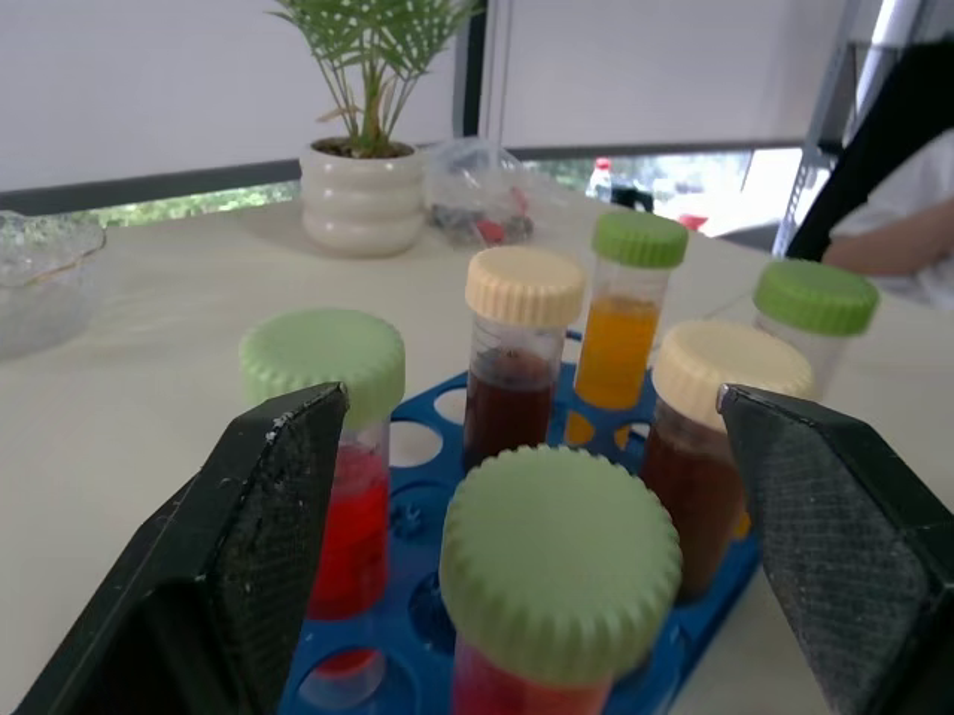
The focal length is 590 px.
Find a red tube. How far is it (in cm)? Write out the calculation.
Position in the image: (559, 589)
Edges: (440, 579), (680, 579)
Span in pixels = 680 - 440 = 240 px
Actual span ≈ 3.8 cm
Distance from the camera = focal length × actual span / span in pixels = 590 × 3.8 / 240 = 9.3 cm
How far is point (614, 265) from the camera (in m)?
0.222
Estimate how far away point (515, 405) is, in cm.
18.5
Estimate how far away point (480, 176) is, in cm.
62.3
